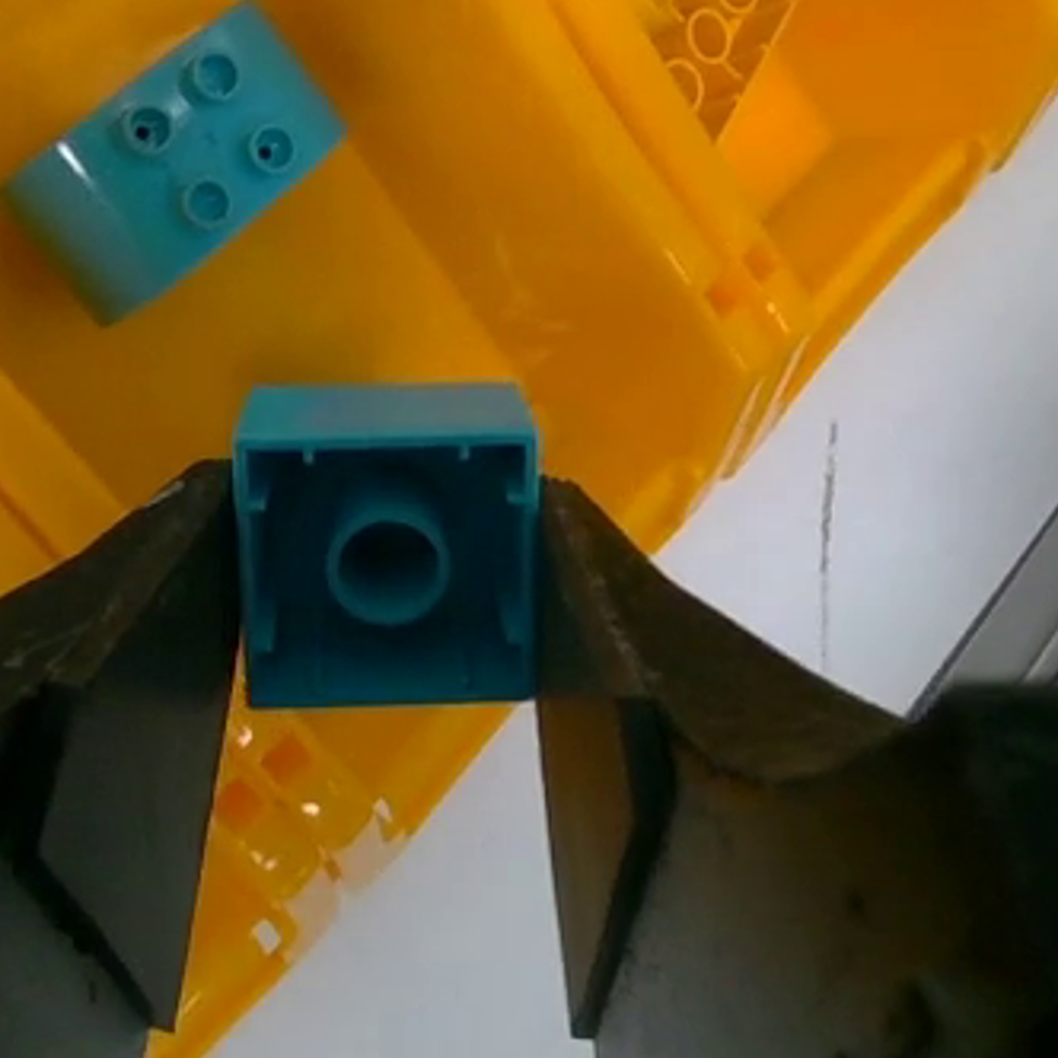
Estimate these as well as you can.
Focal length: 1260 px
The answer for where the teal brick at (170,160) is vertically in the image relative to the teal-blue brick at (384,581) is up.
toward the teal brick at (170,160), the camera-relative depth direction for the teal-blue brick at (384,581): farther
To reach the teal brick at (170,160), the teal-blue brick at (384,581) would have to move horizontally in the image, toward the left.
